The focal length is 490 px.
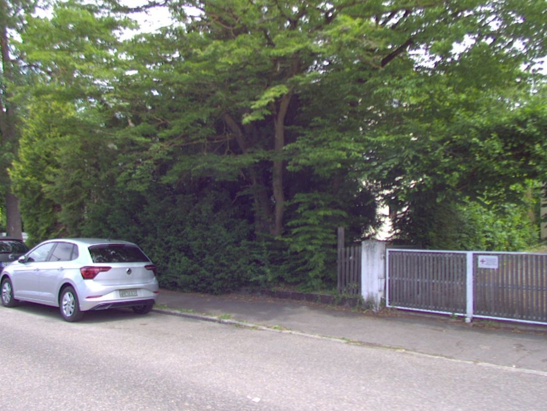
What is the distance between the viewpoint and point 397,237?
11725mm

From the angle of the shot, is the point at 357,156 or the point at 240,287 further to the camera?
the point at 240,287

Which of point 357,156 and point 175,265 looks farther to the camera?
point 175,265

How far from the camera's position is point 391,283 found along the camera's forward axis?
9.33m

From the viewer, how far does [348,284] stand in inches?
383

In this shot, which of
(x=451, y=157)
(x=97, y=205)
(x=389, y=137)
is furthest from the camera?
(x=97, y=205)

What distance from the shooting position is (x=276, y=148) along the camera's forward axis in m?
11.0

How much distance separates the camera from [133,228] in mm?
12582

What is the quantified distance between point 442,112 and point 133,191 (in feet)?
26.1

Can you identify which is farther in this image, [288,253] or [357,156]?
[288,253]

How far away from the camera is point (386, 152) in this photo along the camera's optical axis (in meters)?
9.71

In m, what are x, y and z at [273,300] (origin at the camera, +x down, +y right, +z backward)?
(1.96, 0.00, -10.49)

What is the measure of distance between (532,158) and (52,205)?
1497 centimetres

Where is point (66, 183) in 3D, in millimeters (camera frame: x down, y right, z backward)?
(-683, -6592, -15404)

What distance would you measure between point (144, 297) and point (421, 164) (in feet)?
17.6

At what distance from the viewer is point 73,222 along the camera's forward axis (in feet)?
50.7

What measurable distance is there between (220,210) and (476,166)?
20.8ft

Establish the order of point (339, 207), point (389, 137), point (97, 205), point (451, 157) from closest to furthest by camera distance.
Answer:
point (451, 157), point (389, 137), point (339, 207), point (97, 205)

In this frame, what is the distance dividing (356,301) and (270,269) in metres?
1.96

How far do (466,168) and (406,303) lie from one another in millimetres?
2583

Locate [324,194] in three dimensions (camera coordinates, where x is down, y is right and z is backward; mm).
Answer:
(-274, 1257, -12440)

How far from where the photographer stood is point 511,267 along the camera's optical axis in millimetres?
7943

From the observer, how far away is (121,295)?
8400 mm
